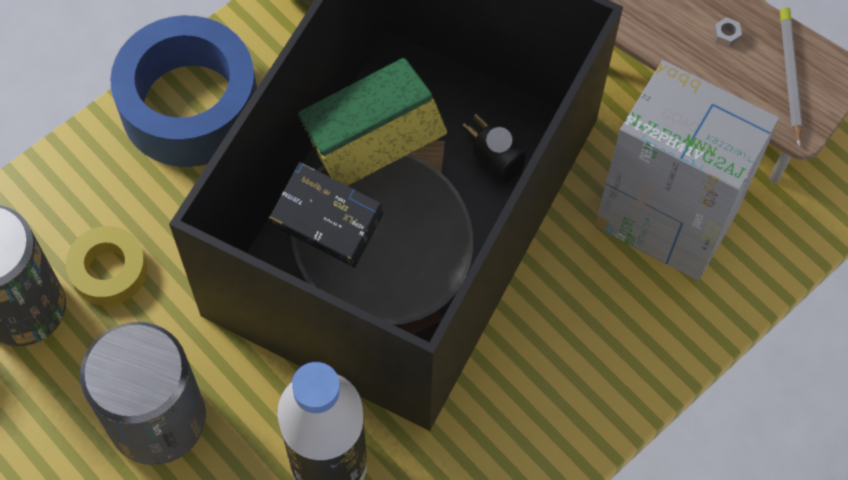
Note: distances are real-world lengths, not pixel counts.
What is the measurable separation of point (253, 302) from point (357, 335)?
0.09 m

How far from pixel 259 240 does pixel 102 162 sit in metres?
0.15

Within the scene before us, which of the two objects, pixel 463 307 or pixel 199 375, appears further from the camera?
pixel 199 375

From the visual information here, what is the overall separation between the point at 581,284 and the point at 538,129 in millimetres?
139

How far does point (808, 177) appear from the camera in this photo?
122.8cm

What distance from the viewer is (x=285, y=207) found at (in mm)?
1056

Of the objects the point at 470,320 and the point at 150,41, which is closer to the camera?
the point at 470,320

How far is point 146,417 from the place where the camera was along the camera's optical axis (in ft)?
3.37

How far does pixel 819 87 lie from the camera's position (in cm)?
118.5

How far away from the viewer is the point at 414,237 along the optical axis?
1.17 meters

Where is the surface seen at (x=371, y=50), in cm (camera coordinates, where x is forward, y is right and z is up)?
(126.8, -4.4, 15.9)

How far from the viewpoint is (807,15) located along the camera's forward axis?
94.42 inches

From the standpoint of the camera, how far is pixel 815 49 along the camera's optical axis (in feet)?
3.93

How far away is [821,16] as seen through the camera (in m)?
2.40

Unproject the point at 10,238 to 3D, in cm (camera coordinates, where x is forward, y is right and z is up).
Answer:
(106.6, -29.1, 0.1)

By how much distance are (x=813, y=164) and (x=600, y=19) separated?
0.24 m

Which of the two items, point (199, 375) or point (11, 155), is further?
point (11, 155)
